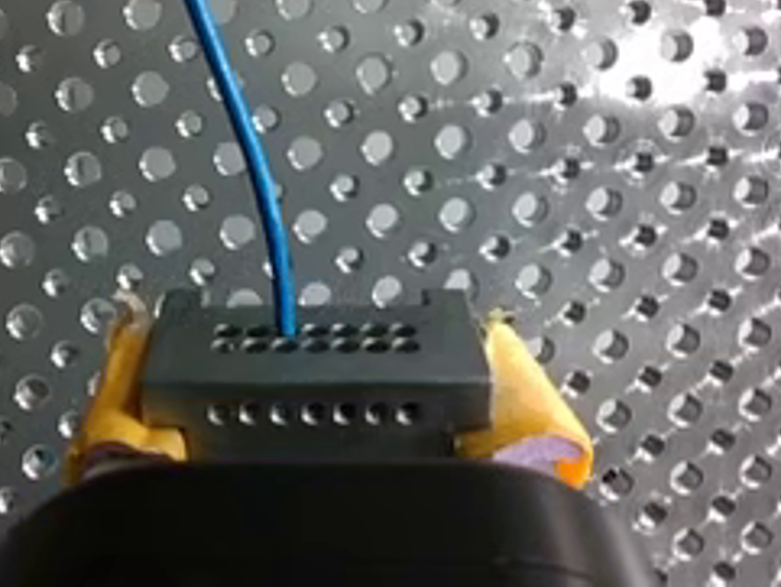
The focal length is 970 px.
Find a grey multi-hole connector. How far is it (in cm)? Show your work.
Position in the image: (367, 387)
Edges: (144, 374), (487, 374)
Span in pixels = 487 - 144 = 343 px
Physical span ≈ 4.1 cm
Distance from the camera = focal length * physical span / span in pixels = 970 * 4.1 / 343 = 11.6 cm
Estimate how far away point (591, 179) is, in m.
0.266
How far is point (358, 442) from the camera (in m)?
0.115
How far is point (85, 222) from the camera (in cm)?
26.3
